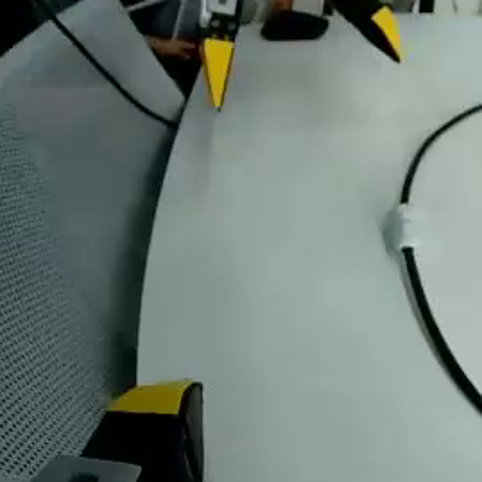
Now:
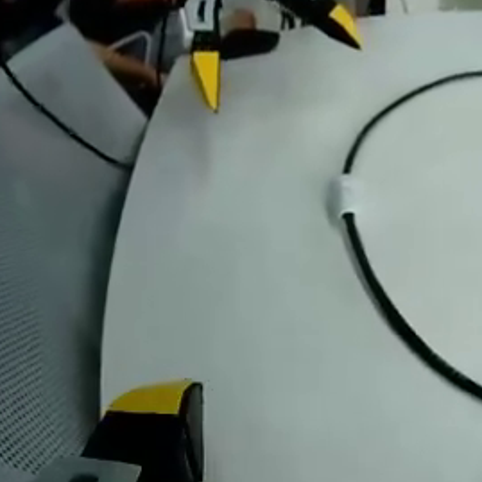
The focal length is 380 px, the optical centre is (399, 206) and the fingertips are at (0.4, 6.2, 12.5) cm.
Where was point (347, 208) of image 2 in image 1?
[406, 241]
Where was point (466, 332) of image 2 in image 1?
out of view
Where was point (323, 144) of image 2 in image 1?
[377, 160]
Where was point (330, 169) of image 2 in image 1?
[386, 190]
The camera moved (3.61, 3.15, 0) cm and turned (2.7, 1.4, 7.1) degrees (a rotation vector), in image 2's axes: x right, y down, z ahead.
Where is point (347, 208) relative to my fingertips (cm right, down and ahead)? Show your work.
In image 1: (406, 241)
Lens distortion: small
Without the rotation = (406, 241) rotated by (-2.7, -1.4, -7.1) degrees = (402, 259)
Parallax in x = 402 - 347 = 55 px
Pixels from centre = 402 - 399 = 3 px
Depth = (focal length * move right - pixels from centre * move ahead) / parallax = (380 * 3.61 - 3 * 0) / 55 = (1371.8 - 0) / 55 = 1371.8 / 55 = 24.9 cm
Right of the camera = (x - centre x) * depth / focal length = (347 - 399) * 24.9 / 380 = -3.4 cm
Down from the camera = (y - centre y) * depth / focal length = (208 - 206) * 24.9 / 380 = 0.1 cm
Offset = (right, down, depth) - fingertips = (-3.4, 0.1, 24.9) - (0.4, 6.2, 12.5) = (-3.8, -6.1, 12.4) cm
Would closing now pinch that exact spot? no
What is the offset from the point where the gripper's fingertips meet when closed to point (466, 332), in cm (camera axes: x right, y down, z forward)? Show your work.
In image 1: out of view, so can't triangulate
Depth by eye: about 19.2 cm
Right of the camera: about 3.6 cm
Down from the camera: about 6.7 cm
Offset = (right, down, depth) - fingertips = (3.6, 6.7, 19.2) - (0.4, 6.2, 12.5) = (3.2, 0.5, 6.7) cm
Would closing now pinch that exact spot? no
